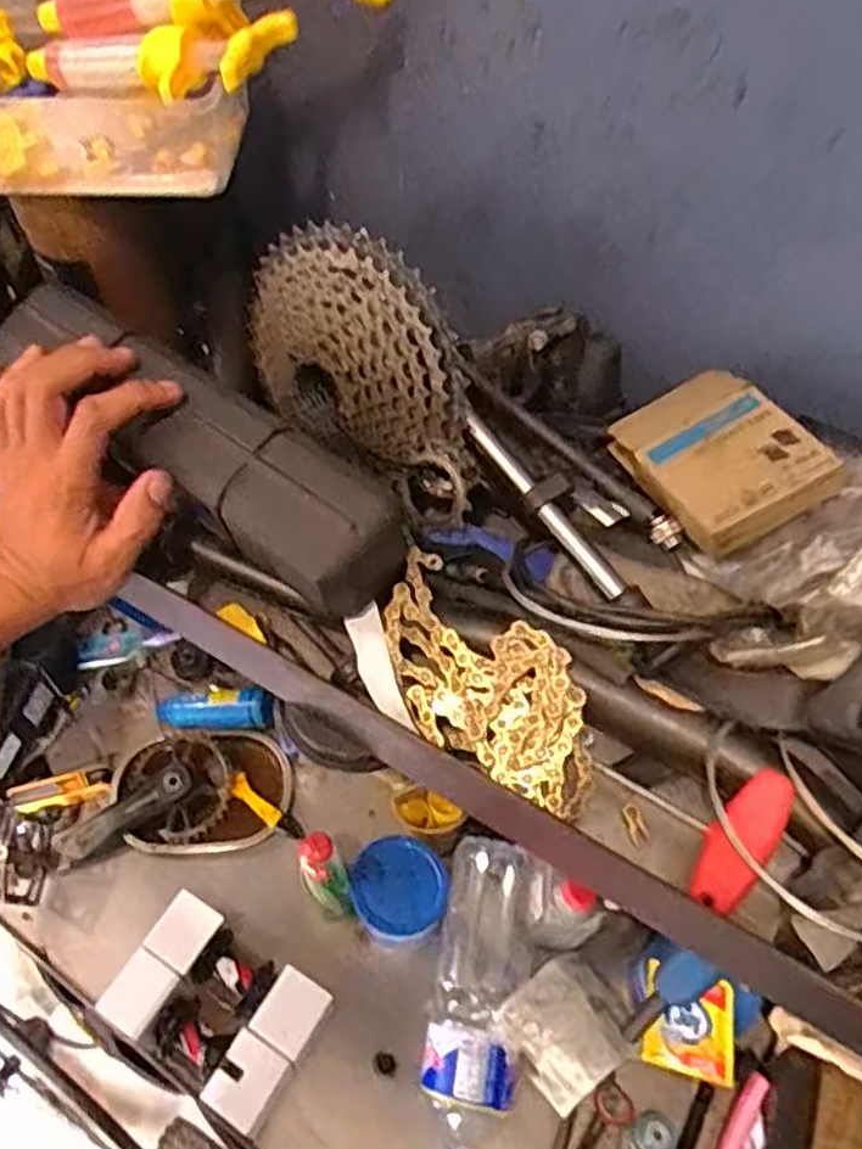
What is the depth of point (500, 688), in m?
0.41
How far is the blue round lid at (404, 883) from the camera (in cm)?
89.5
